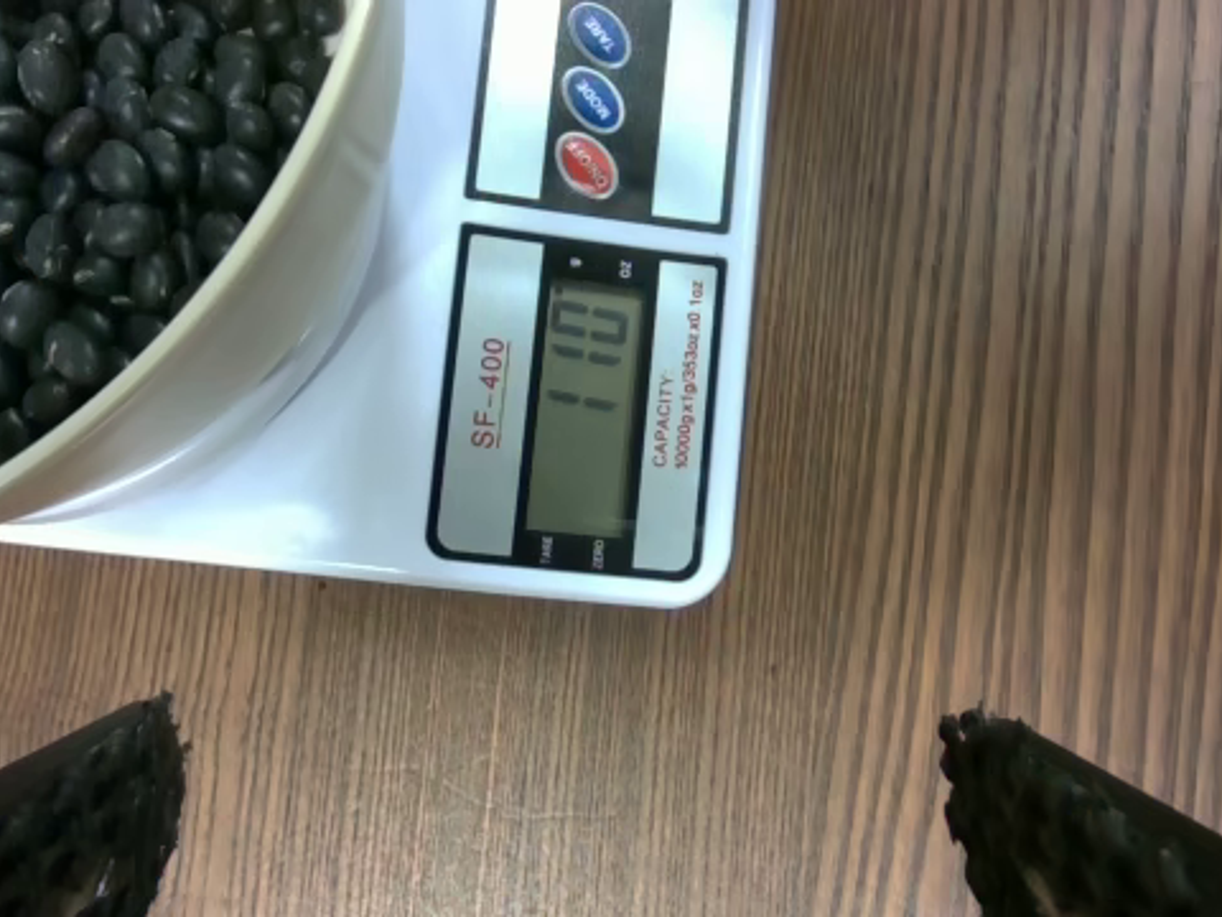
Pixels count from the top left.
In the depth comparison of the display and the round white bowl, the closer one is the round white bowl.
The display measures 0.020 meters across.
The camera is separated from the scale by 0.165 meters.
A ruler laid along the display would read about 0.050 meters.
